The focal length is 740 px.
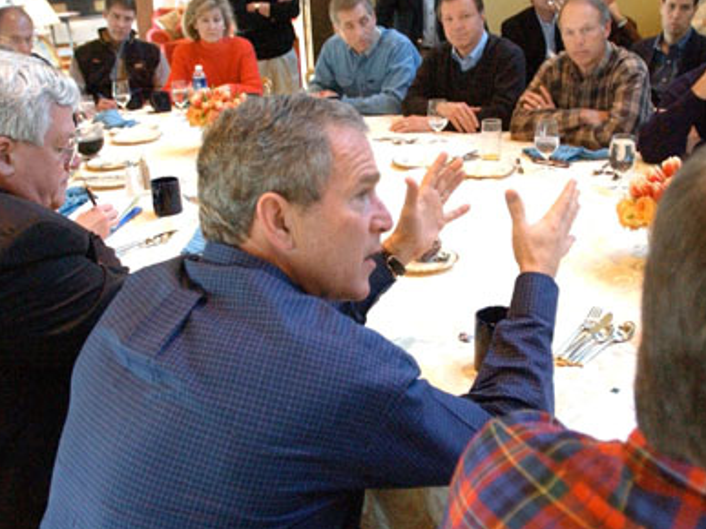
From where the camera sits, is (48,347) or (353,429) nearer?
(353,429)

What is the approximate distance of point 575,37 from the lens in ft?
9.35

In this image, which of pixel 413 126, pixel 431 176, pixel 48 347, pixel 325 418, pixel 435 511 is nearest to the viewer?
pixel 325 418

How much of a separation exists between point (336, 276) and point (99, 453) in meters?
0.41

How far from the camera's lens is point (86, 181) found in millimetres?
2621

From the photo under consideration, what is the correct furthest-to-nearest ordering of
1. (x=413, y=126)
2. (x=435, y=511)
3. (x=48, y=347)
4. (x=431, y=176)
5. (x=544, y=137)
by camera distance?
1. (x=413, y=126)
2. (x=544, y=137)
3. (x=431, y=176)
4. (x=48, y=347)
5. (x=435, y=511)

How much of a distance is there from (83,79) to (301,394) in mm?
4213

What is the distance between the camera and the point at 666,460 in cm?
59

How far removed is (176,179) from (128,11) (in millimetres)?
2749

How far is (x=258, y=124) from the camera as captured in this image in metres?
1.09

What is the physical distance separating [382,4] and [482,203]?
11.4 feet

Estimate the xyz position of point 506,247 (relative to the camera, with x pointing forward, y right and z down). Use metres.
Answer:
(1.83, 0.38, -0.04)

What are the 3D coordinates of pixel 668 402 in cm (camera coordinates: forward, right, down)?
(58, 25, 11)

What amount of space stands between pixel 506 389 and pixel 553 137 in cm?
145

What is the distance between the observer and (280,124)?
3.57 feet

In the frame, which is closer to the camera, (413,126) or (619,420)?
(619,420)

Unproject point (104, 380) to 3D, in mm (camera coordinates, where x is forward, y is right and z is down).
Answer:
(941, -307, 143)

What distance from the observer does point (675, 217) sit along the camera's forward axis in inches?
22.3

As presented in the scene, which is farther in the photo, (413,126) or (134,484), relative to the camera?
(413,126)

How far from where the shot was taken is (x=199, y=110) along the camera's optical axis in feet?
9.91

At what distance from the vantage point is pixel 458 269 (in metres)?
1.73

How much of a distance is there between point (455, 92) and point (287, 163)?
2690 millimetres

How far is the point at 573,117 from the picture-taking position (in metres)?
2.71
